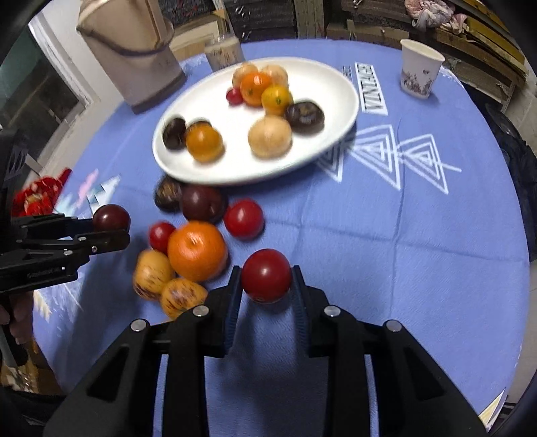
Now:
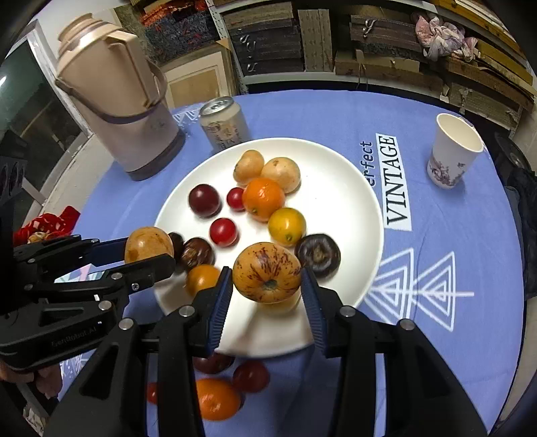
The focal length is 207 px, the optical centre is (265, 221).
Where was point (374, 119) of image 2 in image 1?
[354, 55]
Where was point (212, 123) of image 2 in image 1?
[215, 50]
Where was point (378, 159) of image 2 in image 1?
[355, 75]
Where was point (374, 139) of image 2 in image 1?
[353, 65]
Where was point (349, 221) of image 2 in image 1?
[330, 101]
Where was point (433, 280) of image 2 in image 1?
[416, 148]
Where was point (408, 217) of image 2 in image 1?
[384, 107]
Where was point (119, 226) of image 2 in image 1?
[123, 146]
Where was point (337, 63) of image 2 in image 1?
[328, 32]
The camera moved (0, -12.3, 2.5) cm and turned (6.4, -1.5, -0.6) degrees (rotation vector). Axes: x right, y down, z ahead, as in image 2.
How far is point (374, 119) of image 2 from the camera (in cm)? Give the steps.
In image 1: (354, 55)
Lens distortion: too large to triangulate
Depth: about 29.5 cm
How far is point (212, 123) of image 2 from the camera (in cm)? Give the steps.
In image 1: (215, 50)
Lens distortion: too large to triangulate
Depth: about 25.8 cm
